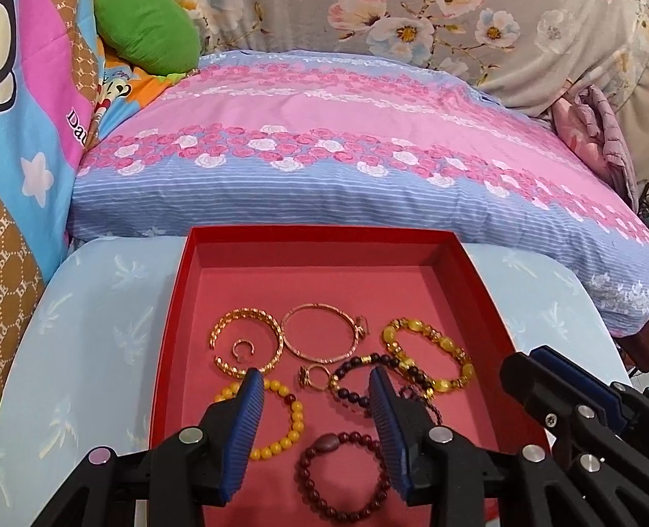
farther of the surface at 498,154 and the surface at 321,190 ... surface at 498,154
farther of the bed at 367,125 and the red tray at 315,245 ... bed
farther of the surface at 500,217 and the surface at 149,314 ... surface at 500,217
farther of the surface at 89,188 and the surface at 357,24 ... surface at 357,24
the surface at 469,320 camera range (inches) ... 10
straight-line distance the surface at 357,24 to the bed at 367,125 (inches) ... 24
